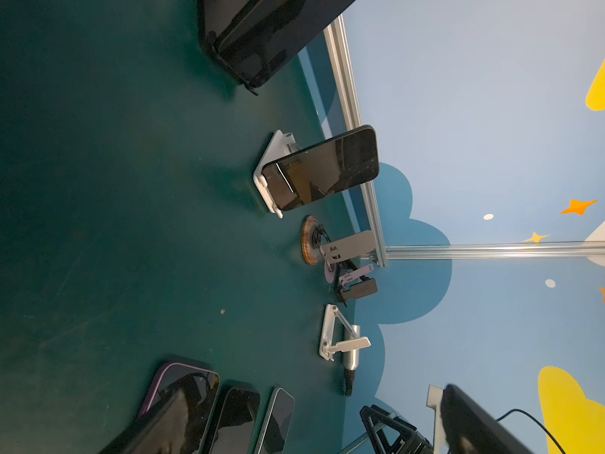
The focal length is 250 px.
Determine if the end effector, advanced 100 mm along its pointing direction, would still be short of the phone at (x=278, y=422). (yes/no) Yes.
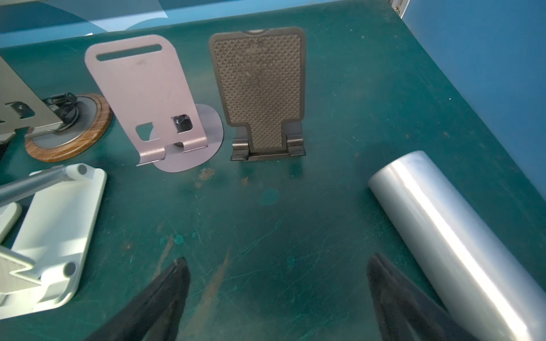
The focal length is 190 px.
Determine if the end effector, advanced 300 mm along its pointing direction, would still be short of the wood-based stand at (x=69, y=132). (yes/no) No.
